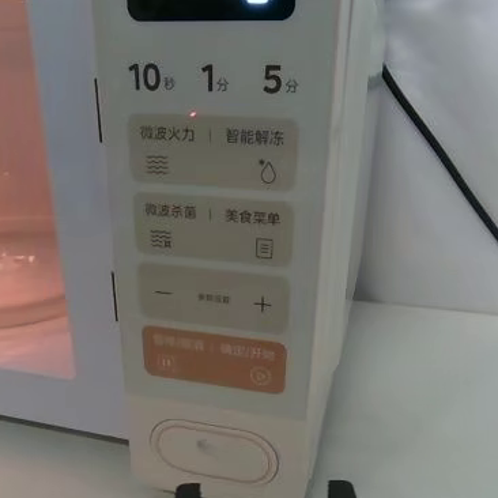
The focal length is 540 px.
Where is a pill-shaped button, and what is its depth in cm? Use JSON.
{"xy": [214, 453], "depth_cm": 23.3}
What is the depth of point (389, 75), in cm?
41.4
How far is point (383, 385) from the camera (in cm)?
36.5
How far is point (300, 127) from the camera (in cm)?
16.8
